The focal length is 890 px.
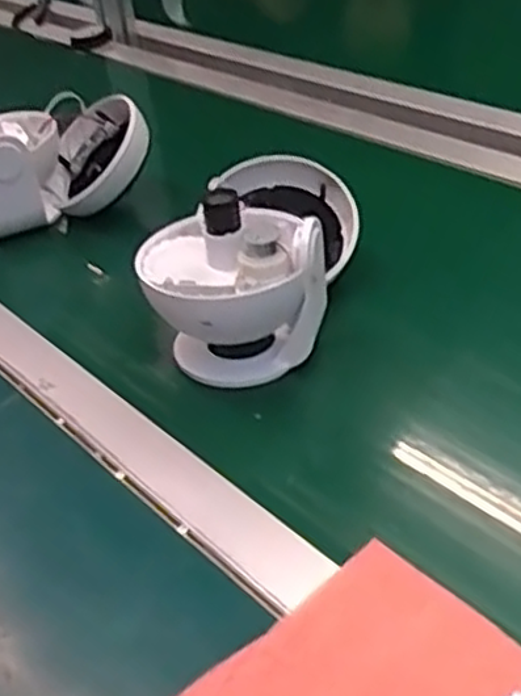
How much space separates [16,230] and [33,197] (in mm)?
36

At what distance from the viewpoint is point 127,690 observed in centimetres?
42.1

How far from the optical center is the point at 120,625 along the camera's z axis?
1.455ft

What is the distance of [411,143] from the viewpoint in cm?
83.1

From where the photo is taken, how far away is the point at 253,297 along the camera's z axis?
546 millimetres

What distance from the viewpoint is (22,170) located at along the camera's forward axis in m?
0.74

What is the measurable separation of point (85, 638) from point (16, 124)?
0.52 m

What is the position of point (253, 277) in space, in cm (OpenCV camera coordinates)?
(-0.4, -4.3, 54.4)

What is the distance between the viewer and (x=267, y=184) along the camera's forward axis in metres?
0.68

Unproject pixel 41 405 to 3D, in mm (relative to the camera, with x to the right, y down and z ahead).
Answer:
(-145, 38, 582)

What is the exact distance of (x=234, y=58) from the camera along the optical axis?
1.19 metres

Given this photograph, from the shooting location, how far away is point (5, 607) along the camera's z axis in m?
0.45

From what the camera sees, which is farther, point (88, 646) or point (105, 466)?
point (105, 466)

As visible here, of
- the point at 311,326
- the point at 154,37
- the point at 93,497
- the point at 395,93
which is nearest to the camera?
the point at 93,497

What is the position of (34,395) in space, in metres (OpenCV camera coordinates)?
(-0.151, 0.032, 0.589)

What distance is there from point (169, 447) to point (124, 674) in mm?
148

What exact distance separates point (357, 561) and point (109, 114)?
0.51 meters

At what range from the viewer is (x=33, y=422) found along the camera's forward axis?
1.853ft

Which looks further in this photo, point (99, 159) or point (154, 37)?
point (154, 37)

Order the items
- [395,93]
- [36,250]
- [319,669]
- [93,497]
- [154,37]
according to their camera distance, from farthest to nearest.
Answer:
[154,37]
[395,93]
[36,250]
[93,497]
[319,669]

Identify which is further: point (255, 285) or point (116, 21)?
point (116, 21)

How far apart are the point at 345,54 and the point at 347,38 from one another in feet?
0.11

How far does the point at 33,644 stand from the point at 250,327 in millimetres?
231
